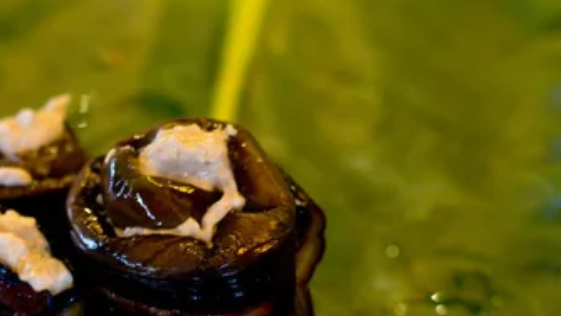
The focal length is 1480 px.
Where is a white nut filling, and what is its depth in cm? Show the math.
Pixel: (192, 170)
Edge pixels: (190, 125), (195, 237)
Size in the image = √((195 − 190)² + (237 − 125)²) = 112 px
Physical size ≈ 1.7 cm
Distance = focal length × physical size ÷ size in the image = 1480 × 1.7 ÷ 112 = 22.5 cm
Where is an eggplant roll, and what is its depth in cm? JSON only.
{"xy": [199, 288], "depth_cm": 21.5}
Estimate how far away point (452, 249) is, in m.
0.288
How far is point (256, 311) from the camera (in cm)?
22.0
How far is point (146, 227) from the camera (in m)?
0.218
